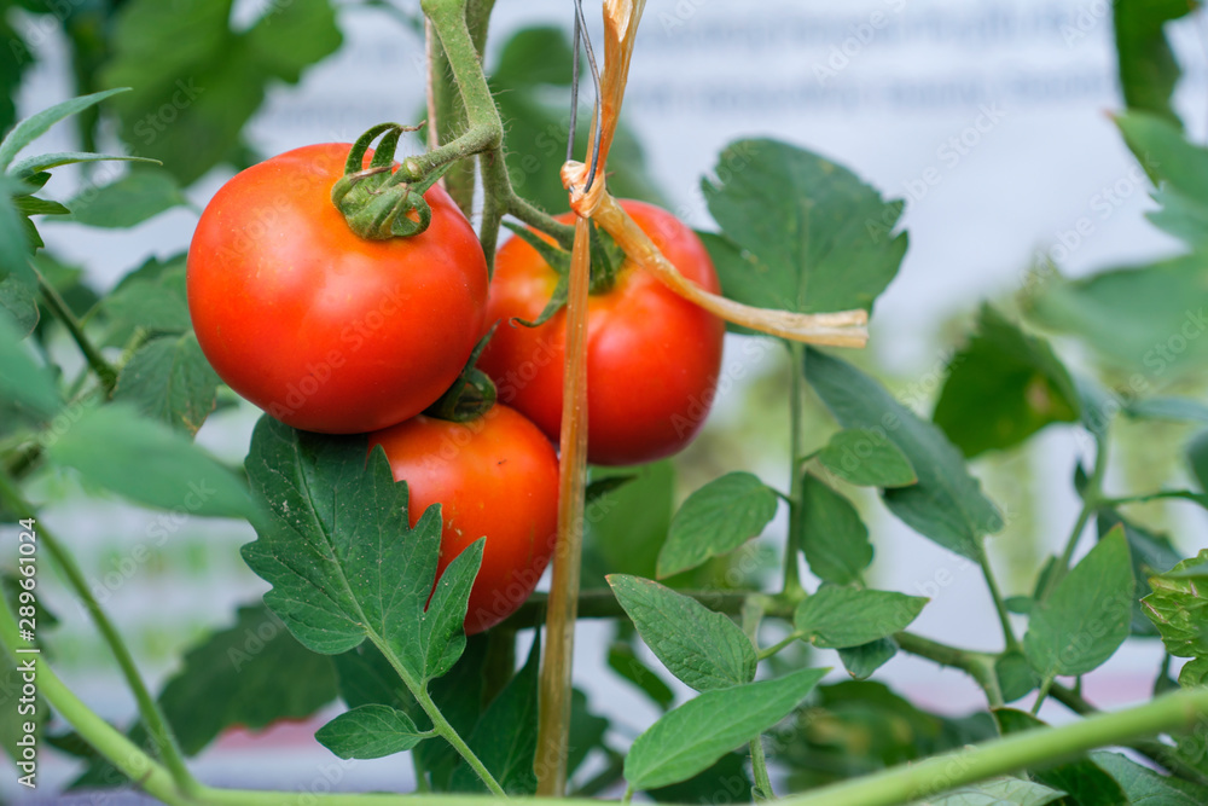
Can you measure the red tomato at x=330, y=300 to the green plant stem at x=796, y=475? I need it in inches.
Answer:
6.1 inches
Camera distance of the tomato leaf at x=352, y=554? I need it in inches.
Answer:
11.0 inches
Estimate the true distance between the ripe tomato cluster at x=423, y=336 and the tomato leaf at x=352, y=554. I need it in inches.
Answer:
2.1 inches
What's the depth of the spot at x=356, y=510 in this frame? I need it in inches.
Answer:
11.0 inches
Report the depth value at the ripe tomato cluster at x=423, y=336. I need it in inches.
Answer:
10.6 inches
